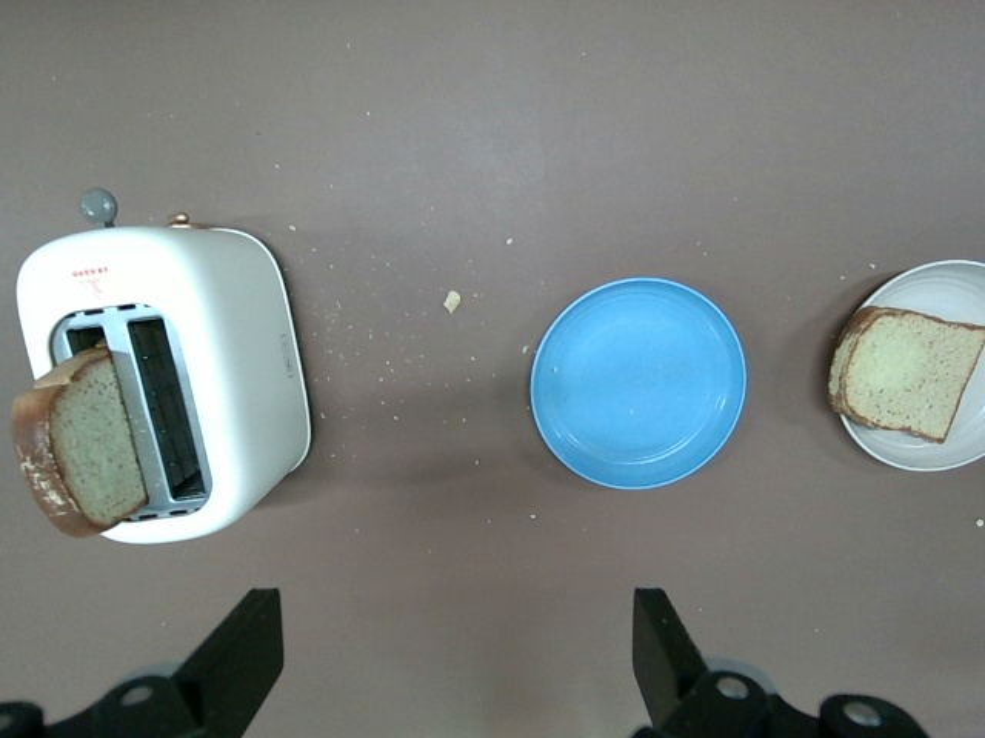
| lateral correction for the toaster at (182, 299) (mm; count right as positive) | -198 |
| delta to the slice at (73, 438) (gripper frame) (mm; count right and up and forward as positive) | -244, 8, 190 |
| the toaster along-axis offset from the jaw tips (mm) | 236 |
